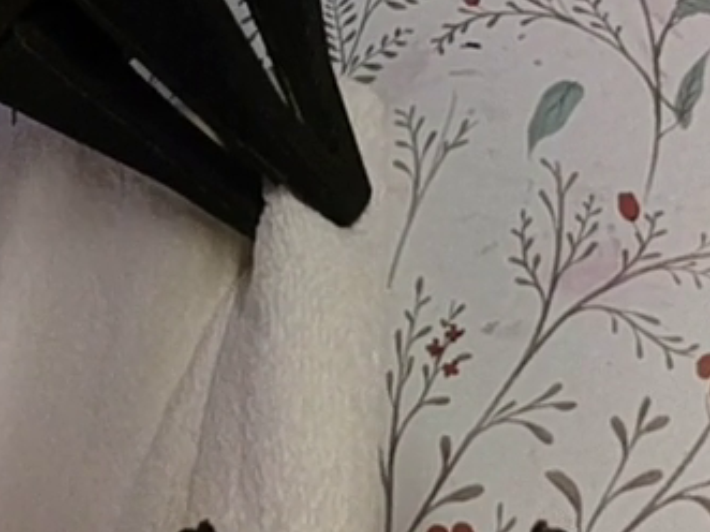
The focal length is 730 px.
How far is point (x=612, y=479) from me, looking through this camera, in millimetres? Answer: 143
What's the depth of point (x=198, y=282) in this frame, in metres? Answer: 0.173
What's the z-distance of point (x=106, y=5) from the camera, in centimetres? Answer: 11.8
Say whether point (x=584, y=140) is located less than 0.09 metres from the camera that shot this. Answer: Nope.
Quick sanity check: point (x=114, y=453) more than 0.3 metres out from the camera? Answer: Nope.
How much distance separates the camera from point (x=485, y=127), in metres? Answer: 0.191
